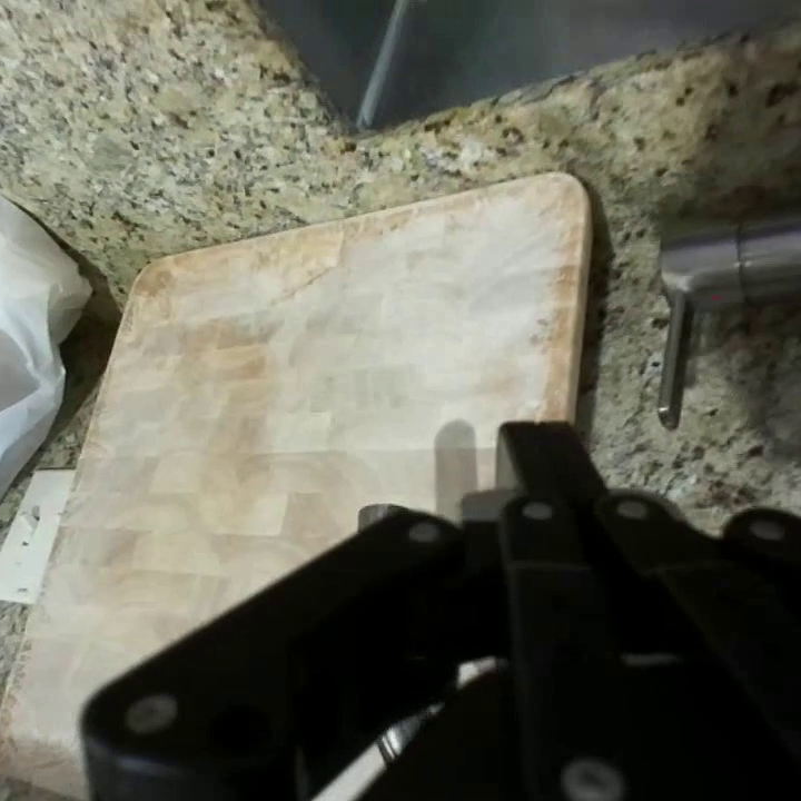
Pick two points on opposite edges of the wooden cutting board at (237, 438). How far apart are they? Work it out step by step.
True span ≈ 43.7 cm
Edge pixels: (43, 586), (576, 181)
Apparent span = √((576 − 43)² + (586 − 181)²) = 669 px
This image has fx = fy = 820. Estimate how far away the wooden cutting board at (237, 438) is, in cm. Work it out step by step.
Depth = focal length × true span / apparent span = 820 × 43.7 / 669 = 53.6 cm
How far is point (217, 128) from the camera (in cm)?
49.9
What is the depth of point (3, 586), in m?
0.663
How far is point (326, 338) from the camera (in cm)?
51.0
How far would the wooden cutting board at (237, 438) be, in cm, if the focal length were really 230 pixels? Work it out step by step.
Depth = focal length × true span / apparent span = 230 × 43.7 / 669 = 15.0 cm
